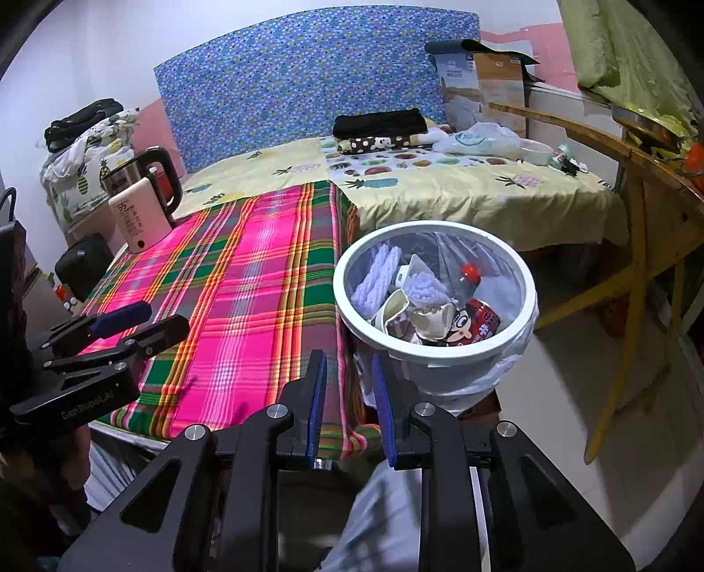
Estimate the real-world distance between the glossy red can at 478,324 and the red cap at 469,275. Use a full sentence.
The 3D distance between the glossy red can at 478,324 and the red cap at 469,275 comes to 10.3 cm.
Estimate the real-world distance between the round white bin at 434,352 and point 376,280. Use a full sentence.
The 3D distance between the round white bin at 434,352 and point 376,280 comes to 14.5 cm.
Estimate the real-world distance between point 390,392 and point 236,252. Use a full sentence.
The 3D distance between point 390,392 and point 236,252 comes to 38.6 cm.
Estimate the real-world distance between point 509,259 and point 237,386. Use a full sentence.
The 3D distance between point 509,259 and point 237,386 comes to 34.5 cm.
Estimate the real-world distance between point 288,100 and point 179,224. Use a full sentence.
The 3D distance between point 288,100 and point 179,224 comes to 108.9 cm.
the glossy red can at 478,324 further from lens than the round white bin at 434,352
yes
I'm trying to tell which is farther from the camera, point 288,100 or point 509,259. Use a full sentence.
Out of point 288,100 and point 509,259, the one further from the camera is point 288,100.
